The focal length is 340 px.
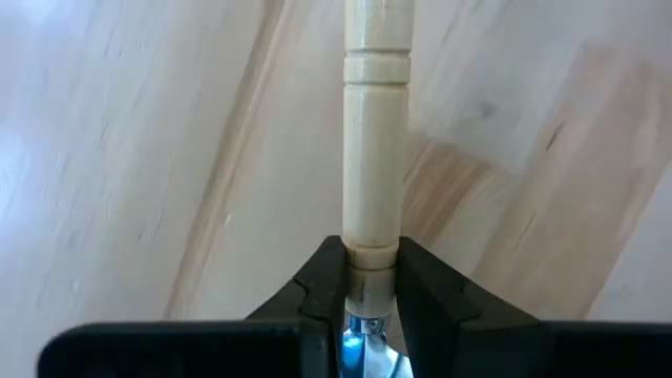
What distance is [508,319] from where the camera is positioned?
0.058m

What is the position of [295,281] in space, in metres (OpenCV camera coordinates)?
(-0.009, 0.019, 0.073)

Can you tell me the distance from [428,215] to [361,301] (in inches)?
1.74

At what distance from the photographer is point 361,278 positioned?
3.63 inches

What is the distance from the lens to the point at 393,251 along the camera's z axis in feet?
0.304

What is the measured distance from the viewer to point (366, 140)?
0.276ft

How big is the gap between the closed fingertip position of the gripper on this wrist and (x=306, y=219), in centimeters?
2.8

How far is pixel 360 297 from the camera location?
0.307 feet

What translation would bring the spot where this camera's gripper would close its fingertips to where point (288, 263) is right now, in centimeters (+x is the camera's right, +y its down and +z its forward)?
(-2.9, 0.7, 1.7)

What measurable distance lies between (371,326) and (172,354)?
7.2 cm

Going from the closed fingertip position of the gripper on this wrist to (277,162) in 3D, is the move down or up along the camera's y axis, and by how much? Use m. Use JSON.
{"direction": "up", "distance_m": 0.030}

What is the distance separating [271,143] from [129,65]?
0.192ft

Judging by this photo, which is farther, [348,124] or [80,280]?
[80,280]

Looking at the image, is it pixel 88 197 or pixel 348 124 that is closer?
pixel 348 124

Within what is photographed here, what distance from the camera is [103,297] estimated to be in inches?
5.22

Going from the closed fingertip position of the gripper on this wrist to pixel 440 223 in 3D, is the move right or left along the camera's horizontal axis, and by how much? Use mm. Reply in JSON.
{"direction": "right", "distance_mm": 26}

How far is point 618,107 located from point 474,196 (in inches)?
2.32

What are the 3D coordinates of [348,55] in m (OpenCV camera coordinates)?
(0.002, -0.033, 0.083)

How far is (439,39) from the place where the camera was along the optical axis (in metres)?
0.118

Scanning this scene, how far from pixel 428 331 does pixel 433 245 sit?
0.055 m

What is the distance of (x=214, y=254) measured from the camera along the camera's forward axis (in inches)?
5.04

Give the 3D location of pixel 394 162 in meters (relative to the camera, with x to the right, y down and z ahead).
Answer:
(0.014, -0.008, 0.086)

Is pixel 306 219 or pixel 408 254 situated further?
pixel 306 219

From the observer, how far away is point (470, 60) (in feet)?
0.389
